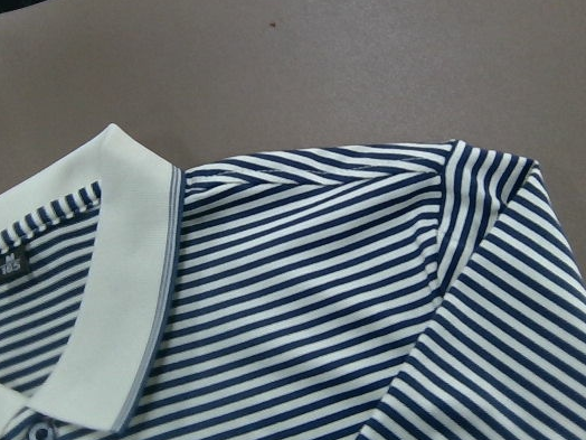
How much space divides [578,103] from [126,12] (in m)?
0.227

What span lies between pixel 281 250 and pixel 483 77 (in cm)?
11.9

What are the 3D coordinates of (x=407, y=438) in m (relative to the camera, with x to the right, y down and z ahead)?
(0.040, 0.076, 0.184)

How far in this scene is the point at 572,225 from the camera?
206mm

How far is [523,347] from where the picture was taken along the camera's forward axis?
0.184 meters

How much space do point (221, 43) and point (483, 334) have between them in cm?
18.1

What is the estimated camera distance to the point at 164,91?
0.257 meters

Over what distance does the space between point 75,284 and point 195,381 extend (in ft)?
0.234

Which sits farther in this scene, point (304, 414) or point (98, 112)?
point (98, 112)

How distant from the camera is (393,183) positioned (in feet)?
0.699

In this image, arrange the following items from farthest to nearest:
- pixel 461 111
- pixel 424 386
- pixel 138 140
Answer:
pixel 138 140 → pixel 461 111 → pixel 424 386

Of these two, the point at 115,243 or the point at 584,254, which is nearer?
the point at 584,254

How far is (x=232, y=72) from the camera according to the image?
253 mm

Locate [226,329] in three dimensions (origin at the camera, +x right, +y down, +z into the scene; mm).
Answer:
(-28, 45, 217)

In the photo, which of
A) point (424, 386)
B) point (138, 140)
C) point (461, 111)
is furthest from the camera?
point (138, 140)

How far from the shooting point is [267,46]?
0.830 feet

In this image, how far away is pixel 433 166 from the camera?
0.211 m

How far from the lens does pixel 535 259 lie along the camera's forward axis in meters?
0.190

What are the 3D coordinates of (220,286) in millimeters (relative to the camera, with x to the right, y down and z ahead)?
(-31, 28, 223)

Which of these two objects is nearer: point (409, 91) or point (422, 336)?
point (422, 336)

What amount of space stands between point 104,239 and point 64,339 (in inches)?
1.85

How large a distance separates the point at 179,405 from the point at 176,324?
33 mm

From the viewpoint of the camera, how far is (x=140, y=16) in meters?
0.271
